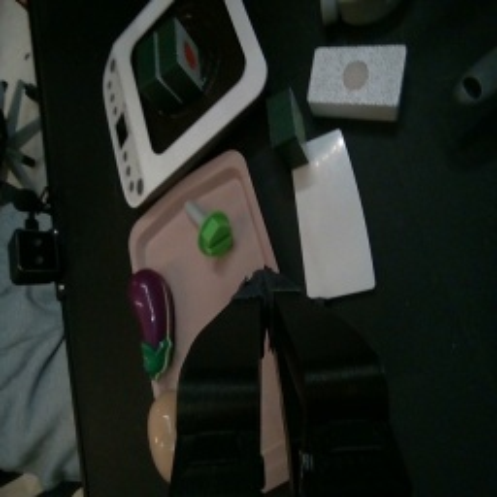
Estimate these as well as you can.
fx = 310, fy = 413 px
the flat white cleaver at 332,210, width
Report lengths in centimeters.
Probably around 5.2cm.
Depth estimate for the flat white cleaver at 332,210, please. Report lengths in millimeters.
It's about 255mm away.
